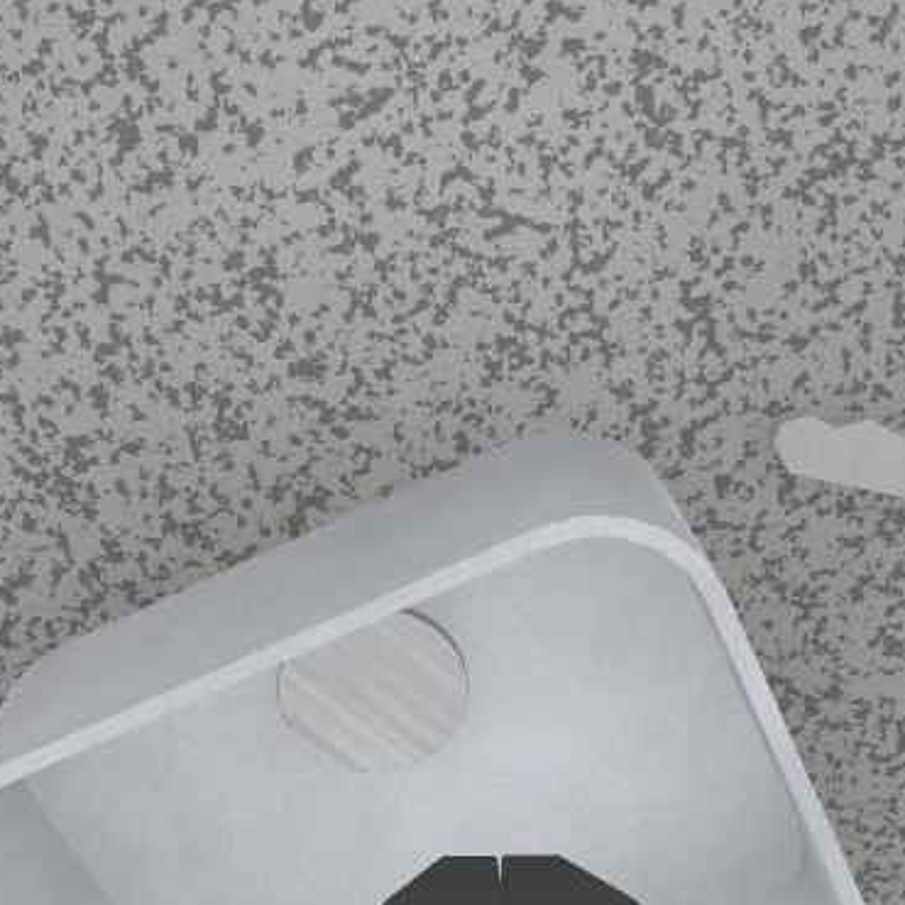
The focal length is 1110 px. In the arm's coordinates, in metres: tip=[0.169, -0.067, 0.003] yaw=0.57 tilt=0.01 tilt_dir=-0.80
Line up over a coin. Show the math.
Coin: pixel (377, 695)
Where the gripper would land: (477, 735)
Error right in the image ≈ -0.012 m
Error up in the image ≈ 0.008 m
Image right, in the arm's axes = (cos(yaw), sin(yaw)) = (cos(0.57), sin(0.57)) = (0.842, 0.540)
Image up, in the arm's axes = (-sin(yaw), cos(yaw)) = (-0.540, 0.842)
Move = error right * image right + error up * image up = -0.012 * (0.842, 0.540) + 0.008 * (-0.540, 0.842) = (-0.014, 0.000) m
Goal = tip + move = (0.169, -0.067) + (-0.014, 0.000) = (0.155, -0.067) m
Distance to move = sqrt((-0.014)^2 + 0.000^2) = 0.014 m
Lined up before moving (within 0.02 m)? 0.014 < 0.02, so yes
